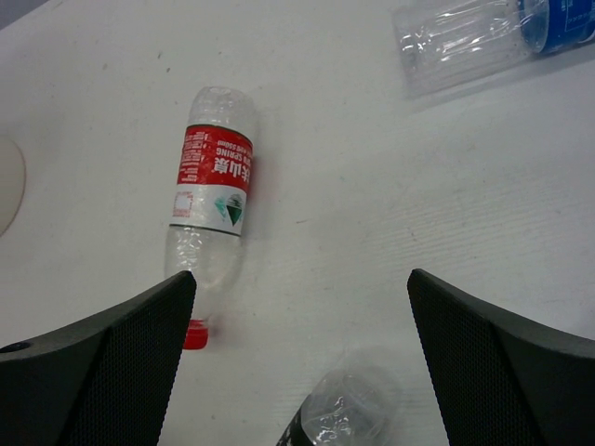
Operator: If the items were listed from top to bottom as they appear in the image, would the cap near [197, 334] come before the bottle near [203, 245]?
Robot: no
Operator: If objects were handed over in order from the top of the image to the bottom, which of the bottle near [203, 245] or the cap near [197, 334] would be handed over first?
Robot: the bottle
